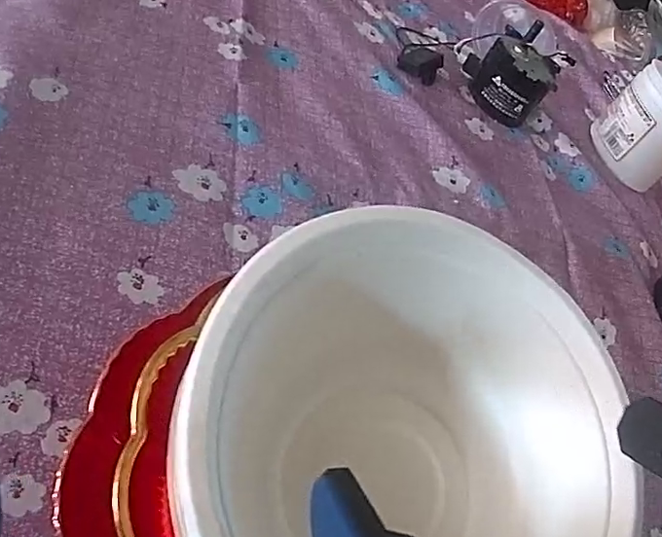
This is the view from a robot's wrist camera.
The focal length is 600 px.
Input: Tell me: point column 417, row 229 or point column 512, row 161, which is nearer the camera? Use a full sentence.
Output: Measured from the camera, the closer of point column 417, row 229 and point column 512, row 161 is point column 417, row 229.
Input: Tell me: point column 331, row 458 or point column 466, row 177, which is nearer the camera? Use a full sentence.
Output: Measured from the camera, the closer of point column 331, row 458 and point column 466, row 177 is point column 331, row 458.
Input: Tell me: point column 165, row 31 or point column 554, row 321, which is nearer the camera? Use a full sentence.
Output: Measured from the camera, the closer of point column 165, row 31 and point column 554, row 321 is point column 554, row 321.
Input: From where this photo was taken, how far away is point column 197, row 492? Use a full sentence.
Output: Relative to the camera, point column 197, row 492 sits at a depth of 121 mm.
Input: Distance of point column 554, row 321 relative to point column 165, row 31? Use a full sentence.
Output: The real-world distance between point column 165, row 31 and point column 554, row 321 is approximately 292 mm.
